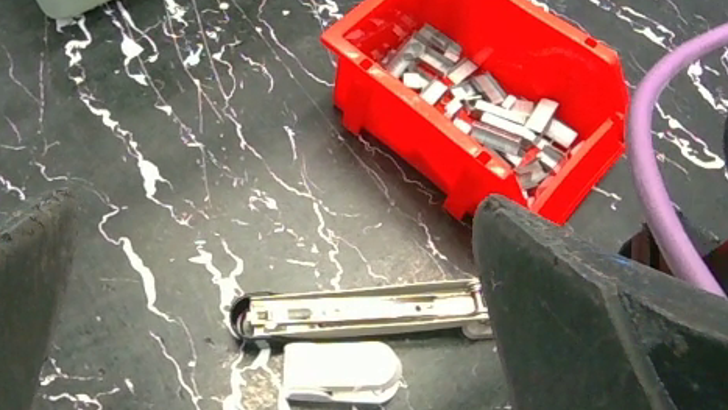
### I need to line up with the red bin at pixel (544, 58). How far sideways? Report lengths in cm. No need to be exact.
18 centimetres to the right

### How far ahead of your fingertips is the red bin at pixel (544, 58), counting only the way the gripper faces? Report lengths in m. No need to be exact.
about 0.24 metres

